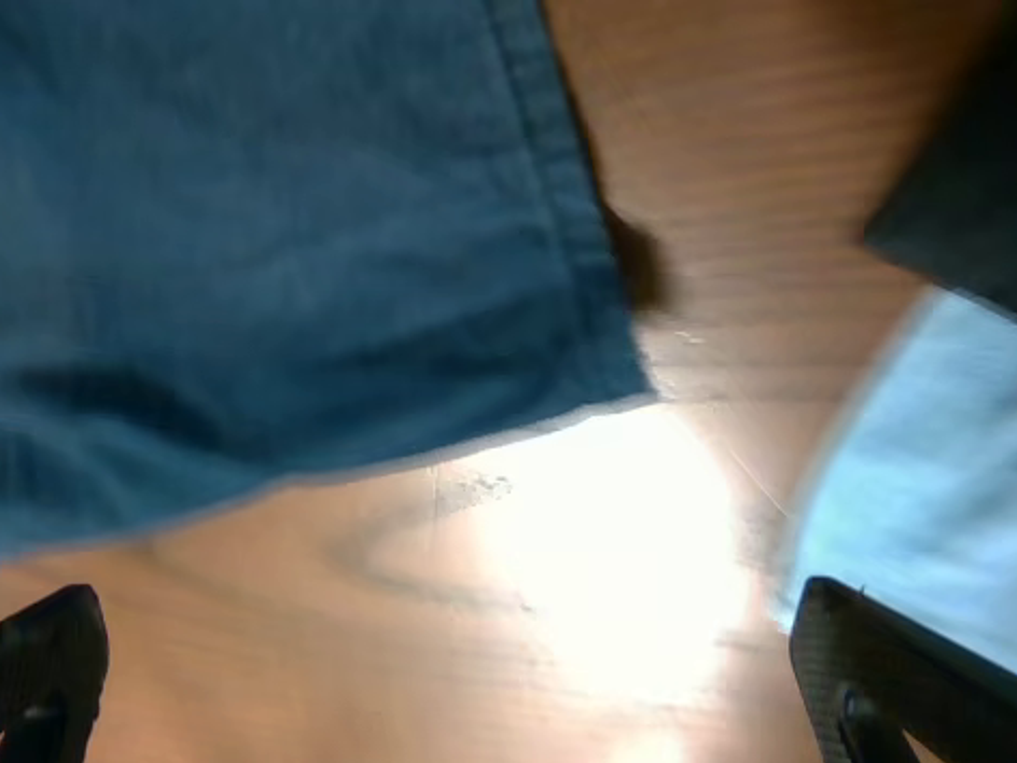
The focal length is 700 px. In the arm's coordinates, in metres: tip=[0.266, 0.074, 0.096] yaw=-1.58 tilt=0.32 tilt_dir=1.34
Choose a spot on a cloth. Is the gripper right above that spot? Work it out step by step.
Cloth: pixel (188, 259)
Going straight down, the gripper lands at: (571, 378)
Error right in the image ≈ -0.122 m
Error up in the image ≈ 0.026 m
Image right, in the arm's axes = (cos(yaw), sin(yaw)) = (cos(-1.58), sin(-1.58)) = (-0.009, -1.000)
Image up, in the arm's axes = (-sin(yaw), cos(yaw)) = (1.000, -0.009)
Move = error right * image right + error up * image up = -0.122 * (-0.009, -1.000) + 0.026 * (1.000, -0.009) = (0.027, 0.122) m
Target = tip + move = (0.266, 0.074) + (0.027, 0.122) = (0.293, 0.196) m
Length of the move = sqrt(0.027^2 + 0.122^2) = 0.125 m
Lined up (within 0.02 m)? 0.125 >= 0.02, so no
